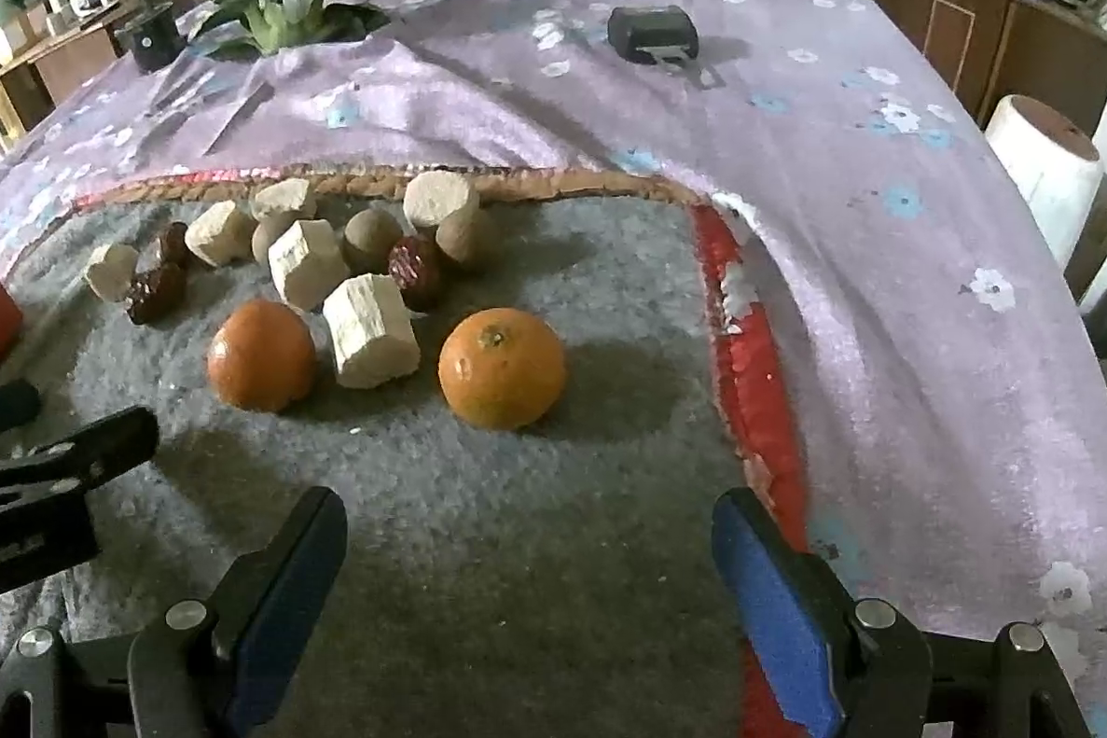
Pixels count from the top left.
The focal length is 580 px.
(1) How far away from the viewer does the orange @ (502,368) sit?
(A) 41.6 centimeters
(B) 14.3 centimeters
(C) 24.4 centimeters
Solution: B
(2) check: width of the orange @ (502,368) < 5.5 centimeters?
(A) Yes
(B) No
Solution: A
(3) How far away does the purple flowered cloth @ (968,477) sit from the point where this was shot?
(A) 13.2 centimeters
(B) 24.4 centimeters
Solution: A
